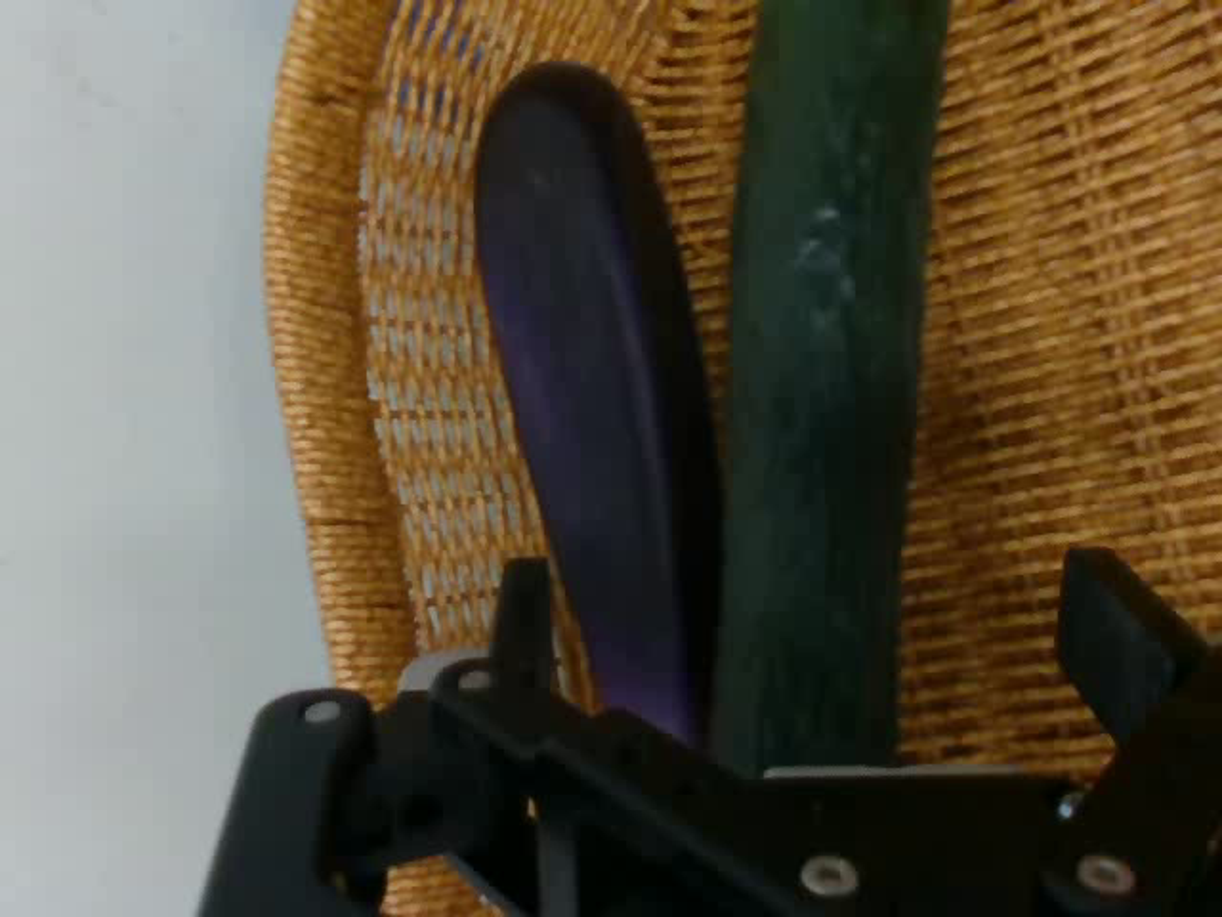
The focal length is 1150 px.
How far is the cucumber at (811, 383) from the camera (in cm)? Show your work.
Actual size ≈ 3.6 cm
Edges: (732, 378), (917, 390)
Apparent size = √((917 - 732)² + (390 - 378)²) = 185 px
Distance from the camera = focal length · actual size / apparent size = 1150 · 3.6 / 185 = 22.4 cm
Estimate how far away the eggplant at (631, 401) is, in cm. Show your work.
Actual size ≈ 4.7 cm
Edges: (515, 427), (705, 385)
Apparent size = √((705 - 515)² + (427 - 385)²) = 195 px
Distance from the camera = focal length · actual size / apparent size = 1150 · 4.7 / 195 = 27.7 cm
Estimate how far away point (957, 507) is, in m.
0.258
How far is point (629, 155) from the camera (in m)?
0.269
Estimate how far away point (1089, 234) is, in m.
0.243
